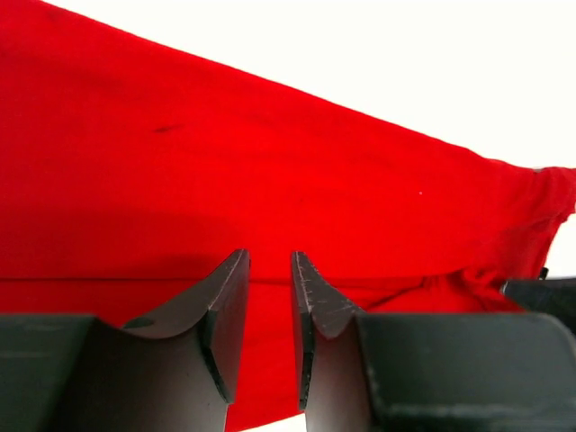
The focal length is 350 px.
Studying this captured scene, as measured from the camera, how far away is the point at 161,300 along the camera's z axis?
0.641 feet

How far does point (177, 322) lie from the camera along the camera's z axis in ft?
0.244

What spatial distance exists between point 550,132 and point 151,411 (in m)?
0.464

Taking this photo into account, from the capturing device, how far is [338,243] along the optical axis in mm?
243

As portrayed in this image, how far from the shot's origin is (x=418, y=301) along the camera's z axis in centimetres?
29.2

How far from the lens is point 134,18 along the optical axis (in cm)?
16.0

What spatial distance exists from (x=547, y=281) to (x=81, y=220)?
0.363m

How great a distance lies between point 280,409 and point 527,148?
346mm

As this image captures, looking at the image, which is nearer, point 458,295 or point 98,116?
point 98,116

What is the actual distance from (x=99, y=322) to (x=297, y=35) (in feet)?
0.672

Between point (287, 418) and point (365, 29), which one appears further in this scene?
point (287, 418)

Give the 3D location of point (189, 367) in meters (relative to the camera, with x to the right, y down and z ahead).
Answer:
(-0.016, 0.026, 0.062)

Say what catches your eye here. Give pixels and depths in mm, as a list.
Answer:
- red t-shirt (270, 162): 205 mm

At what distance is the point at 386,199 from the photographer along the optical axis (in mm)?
258

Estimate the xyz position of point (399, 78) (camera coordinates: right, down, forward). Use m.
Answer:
(0.084, -0.100, 0.250)

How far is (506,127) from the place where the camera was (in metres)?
0.331

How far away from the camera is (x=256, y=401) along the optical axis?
239 mm

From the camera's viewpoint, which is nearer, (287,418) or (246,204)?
(246,204)
